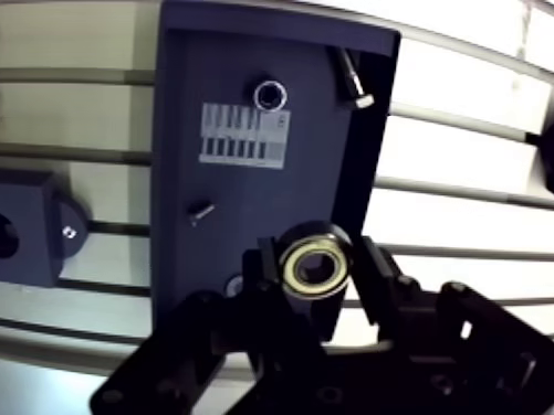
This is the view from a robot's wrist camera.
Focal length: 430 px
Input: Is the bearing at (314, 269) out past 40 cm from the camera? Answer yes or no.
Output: no
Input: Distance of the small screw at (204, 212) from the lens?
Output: about 25.5 cm
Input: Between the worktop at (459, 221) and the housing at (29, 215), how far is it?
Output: about 29.6 cm
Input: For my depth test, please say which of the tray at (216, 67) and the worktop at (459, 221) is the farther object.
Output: the worktop
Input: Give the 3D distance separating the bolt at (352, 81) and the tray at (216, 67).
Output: about 7.6 cm
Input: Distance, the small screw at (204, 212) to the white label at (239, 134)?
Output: about 5.2 cm
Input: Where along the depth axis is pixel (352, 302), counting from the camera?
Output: about 31.9 cm
